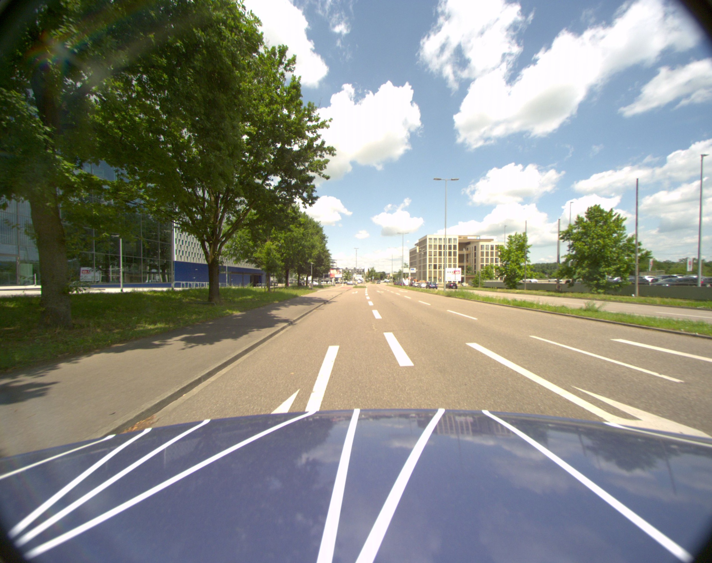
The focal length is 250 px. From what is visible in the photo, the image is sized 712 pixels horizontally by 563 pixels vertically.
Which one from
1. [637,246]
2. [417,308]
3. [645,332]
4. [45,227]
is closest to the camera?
[45,227]

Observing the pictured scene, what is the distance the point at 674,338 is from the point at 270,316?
43.1 feet

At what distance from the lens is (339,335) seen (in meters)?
8.00

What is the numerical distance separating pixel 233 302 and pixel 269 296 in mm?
3733

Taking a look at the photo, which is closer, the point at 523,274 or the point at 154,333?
the point at 154,333

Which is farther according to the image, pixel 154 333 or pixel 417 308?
pixel 417 308

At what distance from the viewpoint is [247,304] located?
16372 mm

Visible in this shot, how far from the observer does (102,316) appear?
941 centimetres

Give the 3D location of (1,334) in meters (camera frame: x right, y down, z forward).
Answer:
(-9.46, 1.33, 6.64)

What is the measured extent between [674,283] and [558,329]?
107ft

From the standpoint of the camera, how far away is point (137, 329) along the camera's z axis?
8.13 meters

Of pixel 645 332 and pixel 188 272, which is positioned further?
pixel 188 272

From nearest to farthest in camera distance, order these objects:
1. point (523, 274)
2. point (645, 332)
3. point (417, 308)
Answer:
point (645, 332) → point (417, 308) → point (523, 274)

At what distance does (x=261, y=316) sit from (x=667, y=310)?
24146 millimetres

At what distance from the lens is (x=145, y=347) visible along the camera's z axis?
6096 mm

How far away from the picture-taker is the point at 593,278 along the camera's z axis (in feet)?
101

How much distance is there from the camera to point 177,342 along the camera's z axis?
6664mm

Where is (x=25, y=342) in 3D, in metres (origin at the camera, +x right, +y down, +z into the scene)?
(-8.11, 1.42, 6.11)

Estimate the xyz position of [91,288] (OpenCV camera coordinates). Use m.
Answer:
(-7.59, 0.11, 7.14)

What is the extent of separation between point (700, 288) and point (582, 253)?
9.47 metres

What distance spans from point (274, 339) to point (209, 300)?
39.1ft

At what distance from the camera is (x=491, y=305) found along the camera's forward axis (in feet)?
48.9

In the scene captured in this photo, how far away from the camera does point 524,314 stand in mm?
11308
